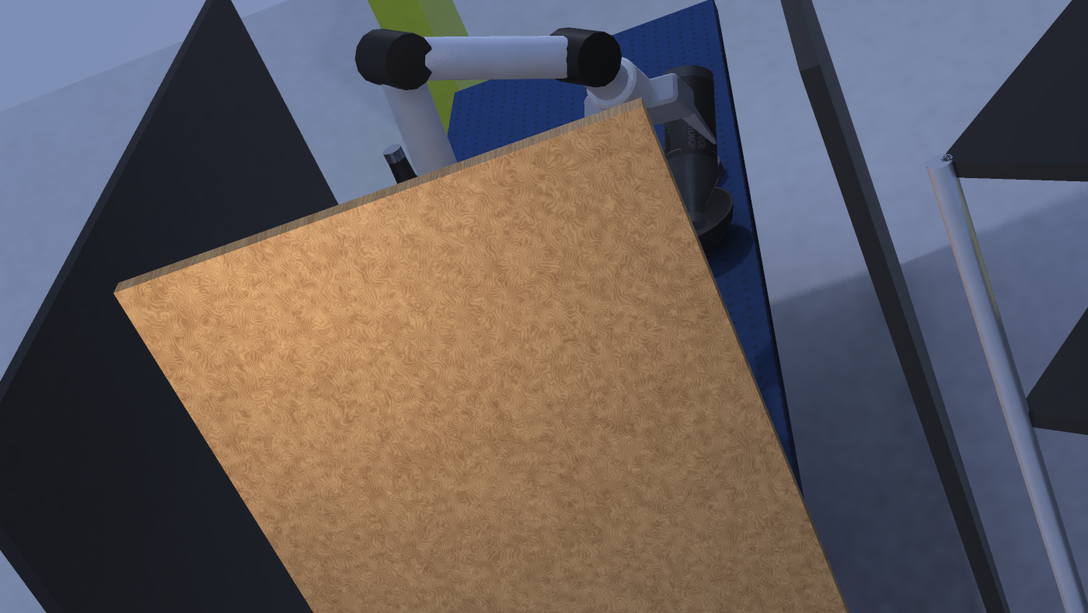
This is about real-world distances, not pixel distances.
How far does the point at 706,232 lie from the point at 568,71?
50.3cm

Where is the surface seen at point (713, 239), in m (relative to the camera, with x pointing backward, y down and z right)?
(-2.316, -0.095, 0.238)

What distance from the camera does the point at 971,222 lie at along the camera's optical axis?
1255 millimetres

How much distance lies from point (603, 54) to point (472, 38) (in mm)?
149

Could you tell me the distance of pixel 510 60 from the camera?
6.075 feet

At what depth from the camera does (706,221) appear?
241.3 cm

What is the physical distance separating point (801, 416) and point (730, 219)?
2.988 ft

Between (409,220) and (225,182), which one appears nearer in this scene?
(409,220)

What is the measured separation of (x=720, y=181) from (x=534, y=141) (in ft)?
3.325

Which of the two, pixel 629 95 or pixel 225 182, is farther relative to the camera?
pixel 225 182

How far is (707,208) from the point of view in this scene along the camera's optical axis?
7.920 feet

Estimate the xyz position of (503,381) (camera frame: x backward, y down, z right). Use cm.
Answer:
(-168.2, 7.7, -4.2)

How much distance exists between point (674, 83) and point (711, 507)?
0.522 metres

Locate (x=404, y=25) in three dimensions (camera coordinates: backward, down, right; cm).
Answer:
(-455.9, -78.0, -38.7)

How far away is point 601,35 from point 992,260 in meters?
1.709

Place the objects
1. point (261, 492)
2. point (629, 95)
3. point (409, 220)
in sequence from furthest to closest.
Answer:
point (629, 95) > point (261, 492) > point (409, 220)

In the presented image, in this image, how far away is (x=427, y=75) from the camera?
1.836m

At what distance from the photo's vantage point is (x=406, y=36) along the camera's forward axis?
5.941ft

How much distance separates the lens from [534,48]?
185.7 centimetres

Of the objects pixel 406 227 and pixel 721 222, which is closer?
pixel 406 227

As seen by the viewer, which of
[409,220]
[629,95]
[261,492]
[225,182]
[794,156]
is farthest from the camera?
[794,156]

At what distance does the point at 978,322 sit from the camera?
1301 millimetres

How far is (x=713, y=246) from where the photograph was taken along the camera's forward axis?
2.343 meters
